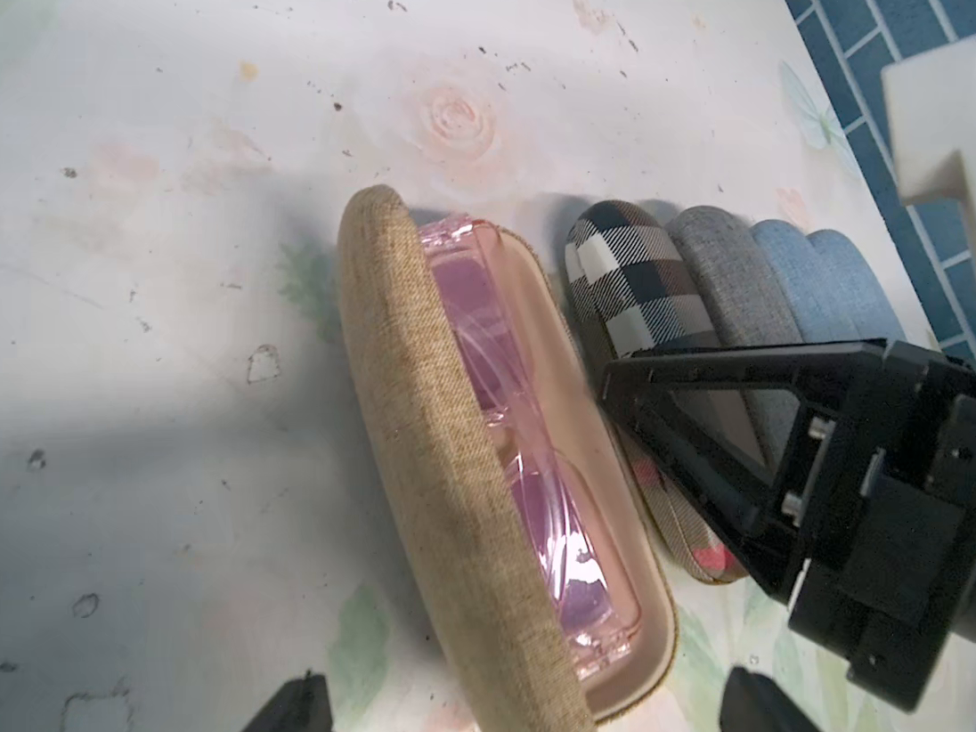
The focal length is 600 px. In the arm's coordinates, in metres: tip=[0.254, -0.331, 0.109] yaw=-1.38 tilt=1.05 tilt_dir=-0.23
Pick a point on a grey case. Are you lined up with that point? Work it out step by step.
Grey case: pixel (727, 290)
Spot straight below the gripper: (321, 672)
Error right in the image: about 0.158 m
Error up in the image: about 0.147 m
Image right, in the arm's axes = (cos(yaw), sin(yaw)) = (cos(-1.38), sin(-1.38)) = (0.190, -0.982)
Image up, in the arm's axes = (-sin(yaw), cos(yaw)) = (0.982, 0.190)
Move = error right * image right + error up * image up = 0.158 * (0.190, -0.982) + 0.147 * (0.982, 0.190) = (0.174, -0.127) m
Goal = tip + move = (0.254, -0.331) + (0.174, -0.127) = (0.428, -0.458) m
Distance to move = sqrt(0.174^2 + (-0.127)^2) = 0.215 m
Lined up (within 0.02 m)? 0.215 >= 0.02, so no
